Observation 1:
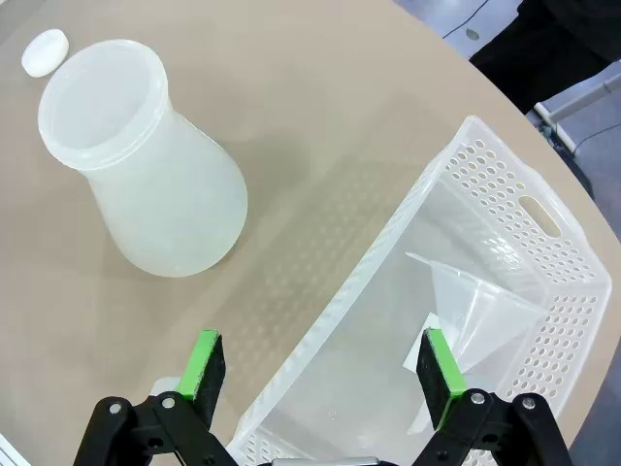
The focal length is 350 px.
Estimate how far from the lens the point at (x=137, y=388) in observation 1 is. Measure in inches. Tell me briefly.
9.0 inches or so.
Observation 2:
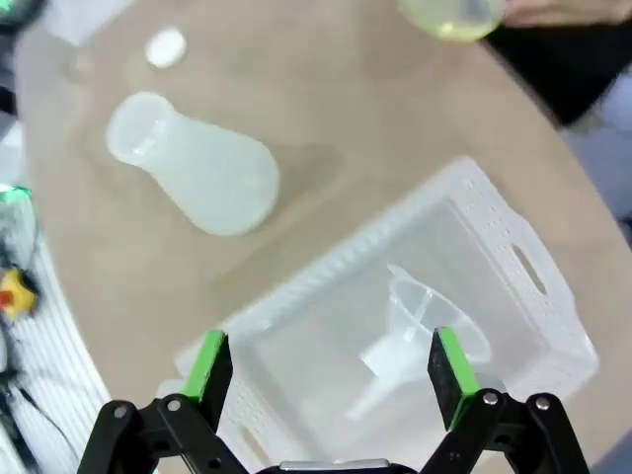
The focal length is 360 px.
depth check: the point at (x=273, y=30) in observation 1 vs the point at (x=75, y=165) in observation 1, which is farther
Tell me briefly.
The point at (x=273, y=30) in observation 1 is deeper.
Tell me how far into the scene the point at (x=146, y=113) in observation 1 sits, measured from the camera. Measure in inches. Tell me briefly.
3.7 inches, roughly.
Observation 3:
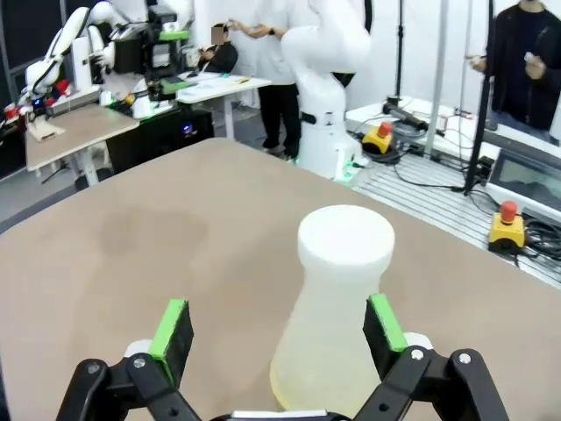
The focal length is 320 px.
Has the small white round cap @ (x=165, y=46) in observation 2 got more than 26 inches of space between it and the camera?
no
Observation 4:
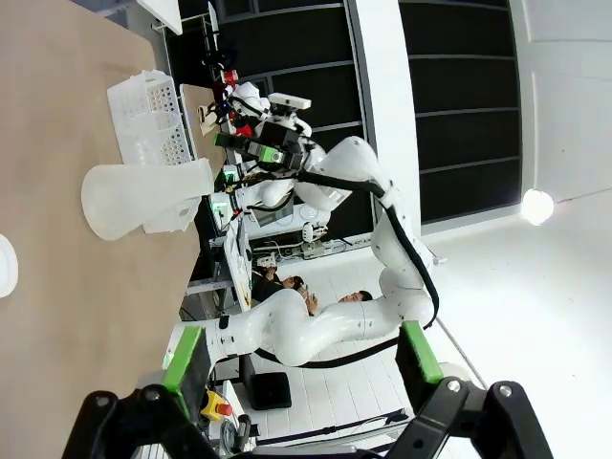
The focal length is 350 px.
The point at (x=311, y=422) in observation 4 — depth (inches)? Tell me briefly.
107.2 inches, roughly.
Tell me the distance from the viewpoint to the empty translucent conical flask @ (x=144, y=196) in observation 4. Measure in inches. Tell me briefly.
The camera is 15.6 inches from the empty translucent conical flask @ (x=144, y=196) in observation 4.
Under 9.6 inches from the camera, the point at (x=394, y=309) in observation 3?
no
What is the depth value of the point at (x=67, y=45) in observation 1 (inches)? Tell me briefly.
The point at (x=67, y=45) in observation 1 sits about 9.7 inches away.
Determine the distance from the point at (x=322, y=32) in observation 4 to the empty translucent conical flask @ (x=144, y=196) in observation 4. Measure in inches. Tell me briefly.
About 181.0 inches, straight-line.
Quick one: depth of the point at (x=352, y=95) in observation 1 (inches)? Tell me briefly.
Its depth is about 11.5 inches.
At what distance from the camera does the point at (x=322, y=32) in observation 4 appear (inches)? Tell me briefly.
Around 161.1 inches.
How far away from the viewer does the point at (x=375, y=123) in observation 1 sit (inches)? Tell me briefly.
Depth: 11.5 inches.
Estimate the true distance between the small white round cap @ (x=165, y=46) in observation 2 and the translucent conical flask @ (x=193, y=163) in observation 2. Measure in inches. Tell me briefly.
Roughly 11.1 inches.
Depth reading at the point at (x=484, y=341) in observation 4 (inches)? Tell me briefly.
It's about 131.0 inches away.
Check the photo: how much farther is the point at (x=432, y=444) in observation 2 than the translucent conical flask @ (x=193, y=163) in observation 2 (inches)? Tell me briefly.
2.7 inches.
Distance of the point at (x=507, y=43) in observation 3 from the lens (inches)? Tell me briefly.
It's about 40.7 inches away.
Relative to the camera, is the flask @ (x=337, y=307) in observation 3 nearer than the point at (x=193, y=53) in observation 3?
yes
